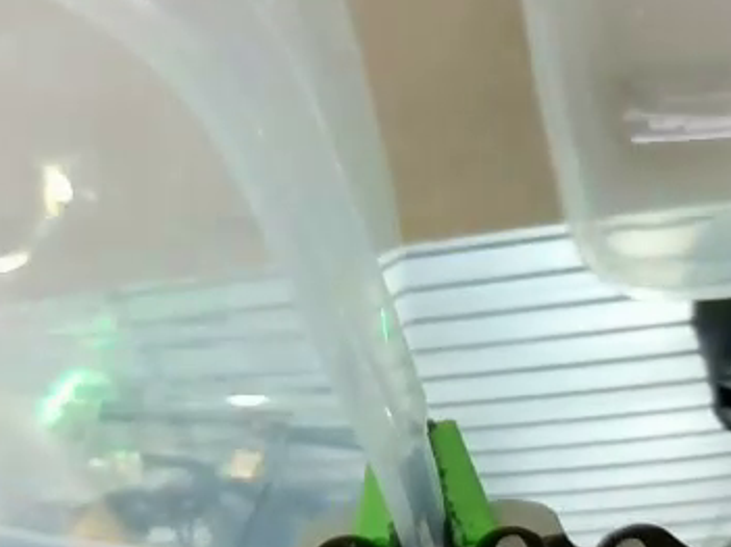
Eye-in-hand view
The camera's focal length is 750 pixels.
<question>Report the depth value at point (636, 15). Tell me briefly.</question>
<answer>The depth of point (636, 15) is 32.1 cm.</answer>
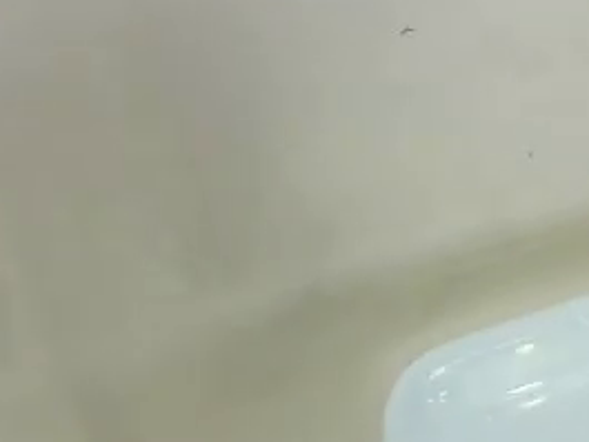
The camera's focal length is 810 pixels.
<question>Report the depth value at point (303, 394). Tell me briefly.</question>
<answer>The depth of point (303, 394) is 19.0 cm.</answer>
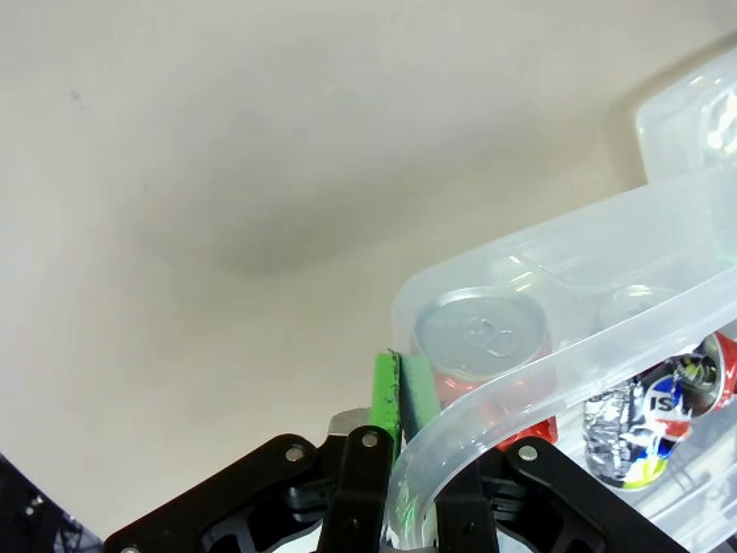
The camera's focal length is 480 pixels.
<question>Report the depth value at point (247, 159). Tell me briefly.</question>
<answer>The depth of point (247, 159) is 33.3 cm.</answer>
